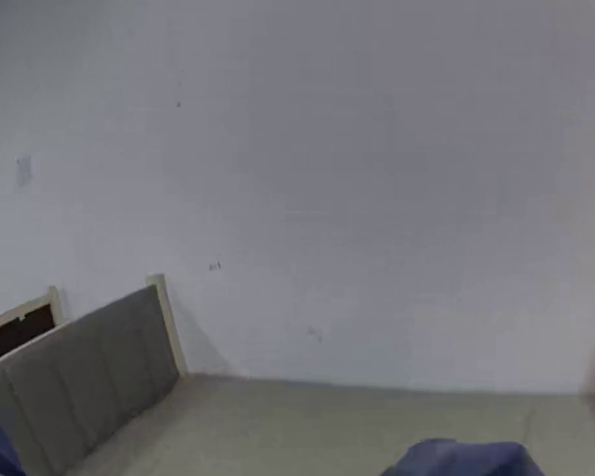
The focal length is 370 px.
range to point (201, 165) ... 46.9 inches
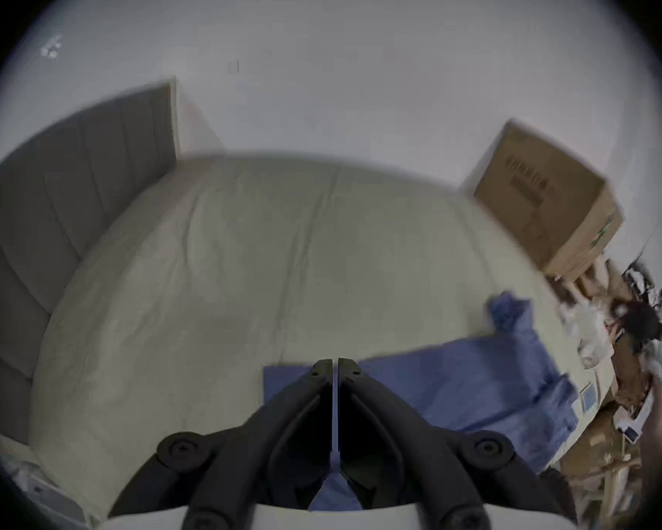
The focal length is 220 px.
range to point (190, 402) ... 8.1 inches
